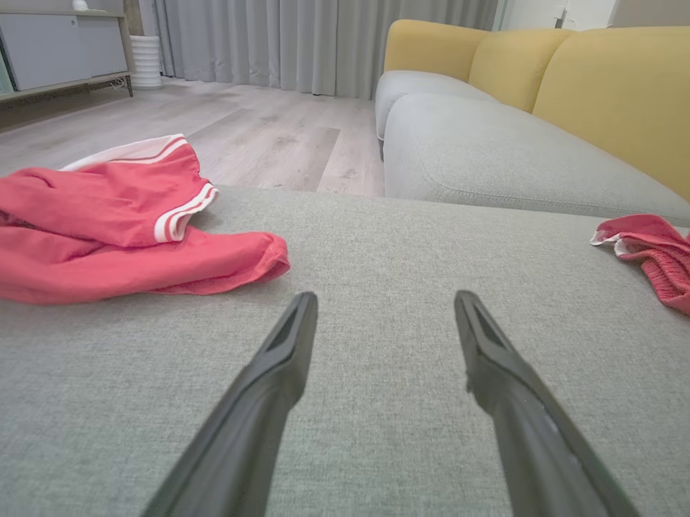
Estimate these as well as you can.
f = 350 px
Which of the point at column 131, row 273 or the point at column 107, row 487 is the shorter distance from the camera? Use a full sentence.
=> From the camera's viewpoint, the closer of the point at column 131, row 273 and the point at column 107, row 487 is the point at column 107, row 487.
Is the point at column 545, row 489 in front of the point at column 635, row 373, as seen from the camera? True or false?
=> True
Find the distance between the point at column 564, row 155 and the camera. Report lengths in inches. Use a full sentence.
=> The distance from the camera to the point at column 564, row 155 is 27.1 in.
Taking depth into account, what's the distance between the point at column 24, row 445 and the point at column 131, row 273? Report lengths in inches. Use a full sentence.
=> The point at column 131, row 273 lies at a distance from the point at column 24, row 445 of about 3.8 in.
Which is farther out, the point at column 24, row 445 or the point at column 507, row 192? Use a full sentence.
=> Depth comparison of the point at column 24, row 445 and the point at column 507, row 192: the farther is the point at column 507, row 192.
